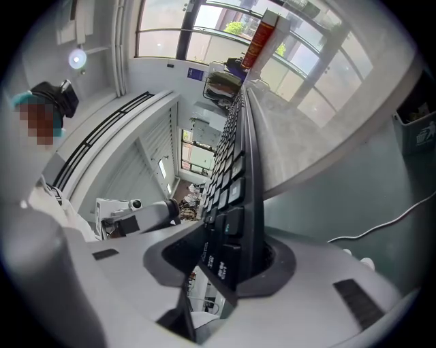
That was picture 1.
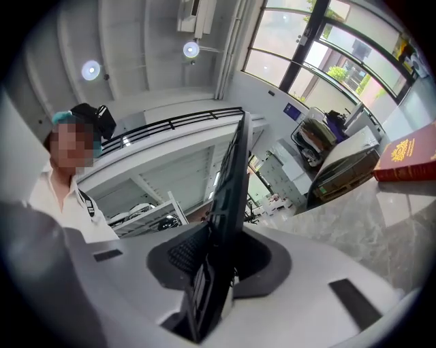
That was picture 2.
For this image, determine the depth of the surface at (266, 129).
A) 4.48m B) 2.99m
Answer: B) 2.99m
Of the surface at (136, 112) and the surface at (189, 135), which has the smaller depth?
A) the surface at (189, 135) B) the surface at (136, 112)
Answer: A) the surface at (189, 135)
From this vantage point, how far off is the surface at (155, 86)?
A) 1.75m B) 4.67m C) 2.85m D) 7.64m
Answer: C) 2.85m
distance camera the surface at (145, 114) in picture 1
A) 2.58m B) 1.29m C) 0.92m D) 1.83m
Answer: D) 1.83m
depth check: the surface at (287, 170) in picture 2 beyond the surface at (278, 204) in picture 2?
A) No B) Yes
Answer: A) No
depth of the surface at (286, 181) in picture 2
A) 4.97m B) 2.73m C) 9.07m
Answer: B) 2.73m
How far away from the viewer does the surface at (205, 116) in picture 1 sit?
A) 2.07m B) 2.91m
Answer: B) 2.91m
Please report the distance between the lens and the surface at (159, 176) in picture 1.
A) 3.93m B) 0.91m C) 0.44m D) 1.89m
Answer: A) 3.93m
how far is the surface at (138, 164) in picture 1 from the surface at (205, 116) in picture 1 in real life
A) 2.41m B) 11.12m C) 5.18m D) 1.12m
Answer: A) 2.41m
